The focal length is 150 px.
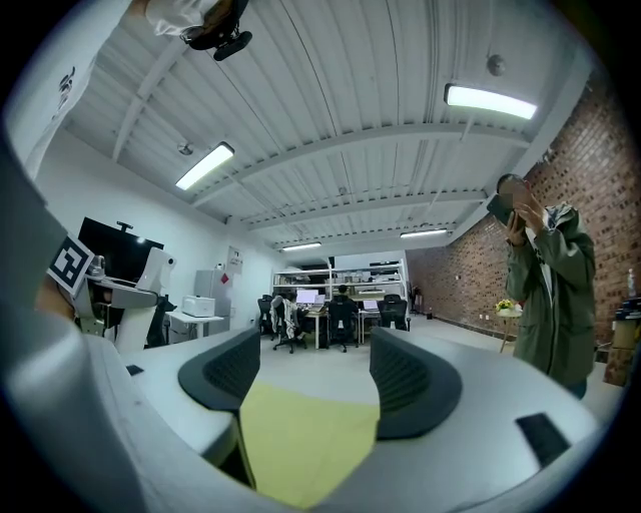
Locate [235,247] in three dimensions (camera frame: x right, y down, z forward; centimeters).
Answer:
(-186.0, -17.7, 328.1)

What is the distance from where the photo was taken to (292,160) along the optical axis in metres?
1.680

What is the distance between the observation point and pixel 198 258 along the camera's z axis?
2542 millimetres

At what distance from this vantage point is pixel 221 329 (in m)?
2.265

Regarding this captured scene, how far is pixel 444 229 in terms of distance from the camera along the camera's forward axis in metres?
2.871

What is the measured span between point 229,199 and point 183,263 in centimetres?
148.0

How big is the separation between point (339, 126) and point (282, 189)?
1.404 m

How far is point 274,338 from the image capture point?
337.2cm

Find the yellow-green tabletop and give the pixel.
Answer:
[300,441]

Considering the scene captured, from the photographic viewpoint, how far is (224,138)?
1.446 meters

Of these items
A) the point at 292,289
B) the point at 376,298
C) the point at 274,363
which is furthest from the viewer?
the point at 292,289

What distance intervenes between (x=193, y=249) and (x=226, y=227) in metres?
0.963

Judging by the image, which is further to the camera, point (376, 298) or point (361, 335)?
point (376, 298)

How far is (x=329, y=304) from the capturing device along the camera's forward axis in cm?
287.0

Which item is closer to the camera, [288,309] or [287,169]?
[287,169]

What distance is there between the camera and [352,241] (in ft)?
14.953

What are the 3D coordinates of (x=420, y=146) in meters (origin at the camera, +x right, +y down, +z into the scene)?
(1.354, -1.421, 1.505)

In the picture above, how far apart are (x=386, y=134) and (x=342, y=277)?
11.734 ft
